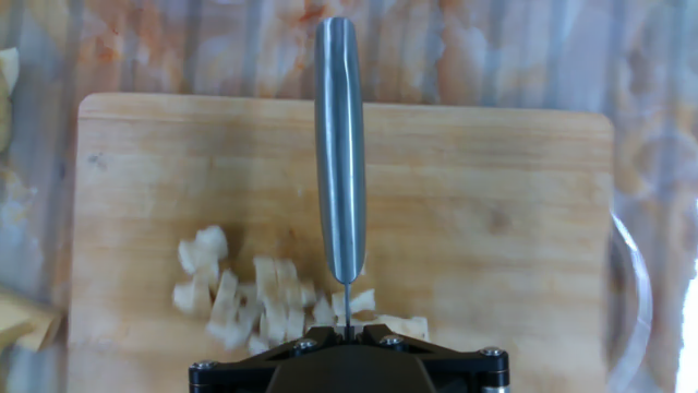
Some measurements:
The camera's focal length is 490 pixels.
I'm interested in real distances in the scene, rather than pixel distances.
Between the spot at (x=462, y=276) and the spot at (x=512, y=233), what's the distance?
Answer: 41 mm.
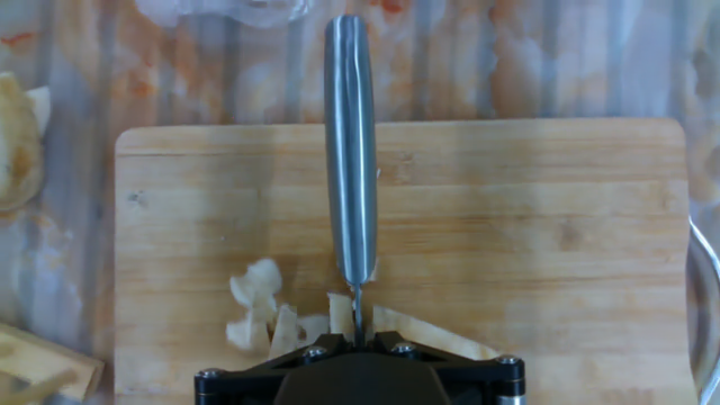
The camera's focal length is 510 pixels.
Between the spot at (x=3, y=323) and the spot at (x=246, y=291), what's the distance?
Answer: 166 mm.
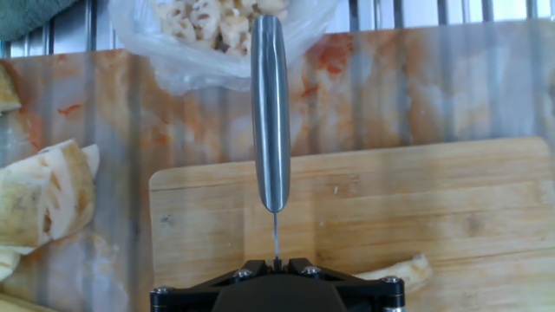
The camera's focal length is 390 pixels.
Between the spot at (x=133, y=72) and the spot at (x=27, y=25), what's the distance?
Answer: 99 mm.
